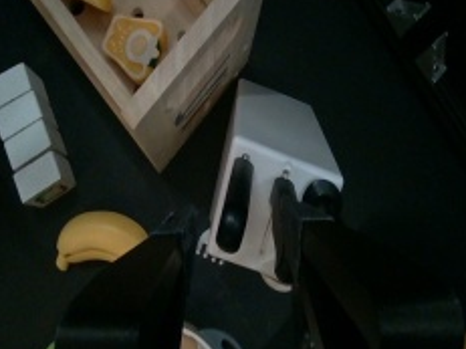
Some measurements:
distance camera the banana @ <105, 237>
Depth: 27.0 cm.
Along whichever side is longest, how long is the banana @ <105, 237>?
Maybe 7.3 cm.
